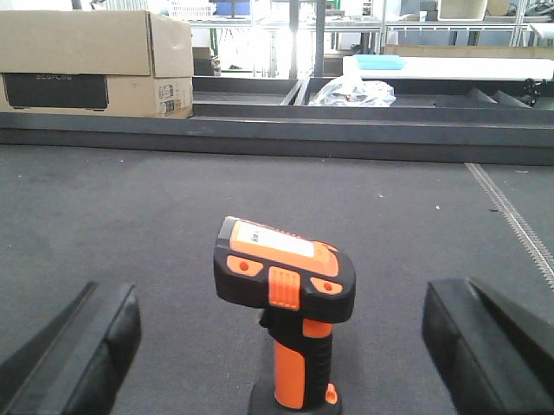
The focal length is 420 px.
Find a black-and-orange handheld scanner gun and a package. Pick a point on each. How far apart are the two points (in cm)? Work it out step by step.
Black-and-orange handheld scanner gun: pixel (275, 271), depth ~ 28.2 cm
Package: pixel (344, 91), depth ~ 158.7 cm
Gap in the image plane ~ 51.0 cm
Depth gap = 158.7 - 28.2 = 130.5 cm
Distance = sqrt(gap in the image plane**2 + depth gap**2) = sqrt(51.0**2 + 130.5**2) = 140.1 cm
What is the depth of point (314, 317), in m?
0.291
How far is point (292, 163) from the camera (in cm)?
90.6
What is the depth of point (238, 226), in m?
0.303
